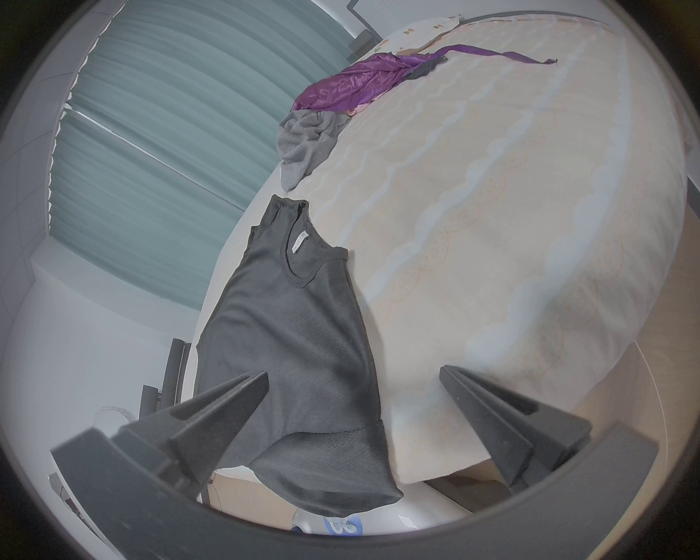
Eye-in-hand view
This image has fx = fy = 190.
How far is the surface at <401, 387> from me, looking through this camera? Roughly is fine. 9 cm from the camera.
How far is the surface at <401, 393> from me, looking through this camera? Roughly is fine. 9 cm from the camera.
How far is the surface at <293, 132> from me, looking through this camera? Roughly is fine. 34 cm from the camera.
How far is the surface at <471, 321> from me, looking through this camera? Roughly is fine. 8 cm from the camera.
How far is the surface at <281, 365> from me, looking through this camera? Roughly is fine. 17 cm from the camera.
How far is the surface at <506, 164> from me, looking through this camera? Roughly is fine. 9 cm from the camera.
